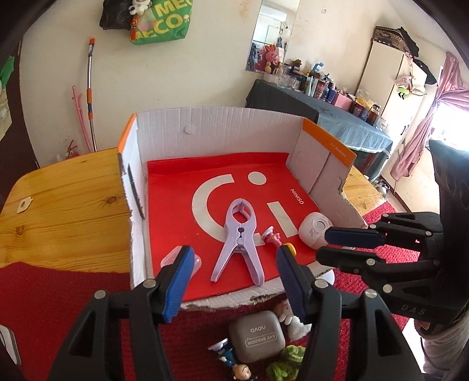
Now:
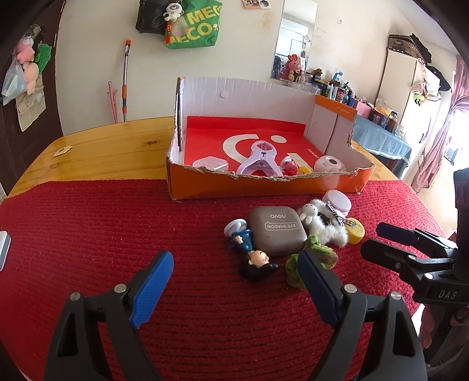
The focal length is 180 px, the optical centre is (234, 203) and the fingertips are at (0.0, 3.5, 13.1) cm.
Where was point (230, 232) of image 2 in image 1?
[214, 349]
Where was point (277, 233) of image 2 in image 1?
[257, 347]
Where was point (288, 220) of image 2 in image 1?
[267, 330]
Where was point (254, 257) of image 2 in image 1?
[237, 373]
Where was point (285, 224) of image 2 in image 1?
[265, 336]
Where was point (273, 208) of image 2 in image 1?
[253, 317]
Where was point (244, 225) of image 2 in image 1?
[226, 343]
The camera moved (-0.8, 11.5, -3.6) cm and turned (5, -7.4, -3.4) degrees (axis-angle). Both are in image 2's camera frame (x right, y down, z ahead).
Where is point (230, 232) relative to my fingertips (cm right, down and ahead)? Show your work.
In image 1: (214, 349)
Lens distortion: too large to triangulate
Depth by eye ≈ 14.6 cm
Right of the camera = (x - centre x) · depth / focal length = (230 - 234) · 14.6 / 180 = -0.3 cm
Down from the camera = (y - centre y) · depth / focal length = (232 - 203) · 14.6 / 180 = 2.4 cm
Offset = (right, down, depth) - fingertips = (-0.3, 2.4, 14.6) - (0.0, 3.5, 13.1) = (-0.3, -1.1, 1.5) cm
Between the fingers? no
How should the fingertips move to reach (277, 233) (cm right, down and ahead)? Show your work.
In image 1: (257, 347)
Lens distortion: too large to triangulate
Depth by eye ≈ 14.2 cm
Right of the camera = (x - centre x) · depth / focal length = (277 - 234) · 14.2 / 180 = 3.4 cm
Down from the camera = (y - centre y) · depth / focal length = (233 - 203) · 14.2 / 180 = 2.4 cm
Offset = (right, down, depth) - fingertips = (3.4, 2.4, 14.2) - (0.0, 3.5, 13.1) = (3.4, -1.1, 1.1) cm
Between the fingers? maybe
